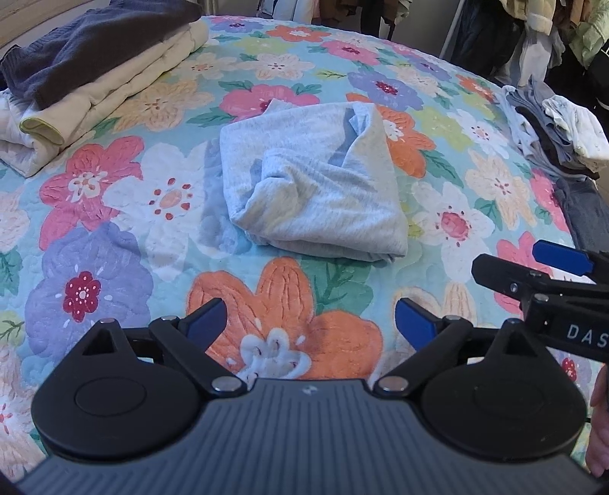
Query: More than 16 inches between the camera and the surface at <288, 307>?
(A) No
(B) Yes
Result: (A) No
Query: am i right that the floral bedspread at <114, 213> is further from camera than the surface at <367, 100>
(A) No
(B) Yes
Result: (A) No
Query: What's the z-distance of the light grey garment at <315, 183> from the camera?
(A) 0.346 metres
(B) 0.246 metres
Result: (B) 0.246 metres
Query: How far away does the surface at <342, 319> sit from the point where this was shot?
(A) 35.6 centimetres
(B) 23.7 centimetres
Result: (B) 23.7 centimetres
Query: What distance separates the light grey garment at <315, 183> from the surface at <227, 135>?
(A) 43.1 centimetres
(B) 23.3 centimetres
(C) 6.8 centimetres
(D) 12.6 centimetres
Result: (D) 12.6 centimetres
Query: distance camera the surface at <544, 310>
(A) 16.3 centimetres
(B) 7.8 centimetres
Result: (B) 7.8 centimetres
